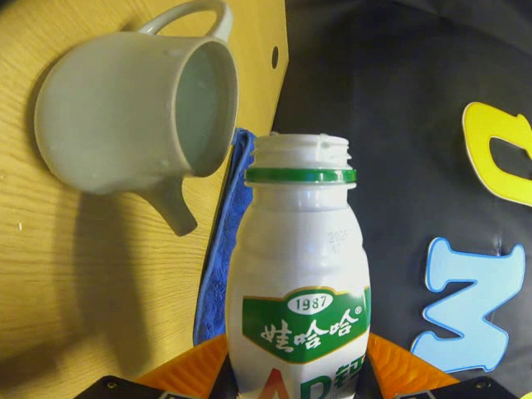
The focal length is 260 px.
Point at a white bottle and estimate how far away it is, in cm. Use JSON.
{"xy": [298, 280], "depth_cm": 7.5}
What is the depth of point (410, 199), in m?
0.470
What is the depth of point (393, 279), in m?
0.448
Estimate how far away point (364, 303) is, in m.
0.085
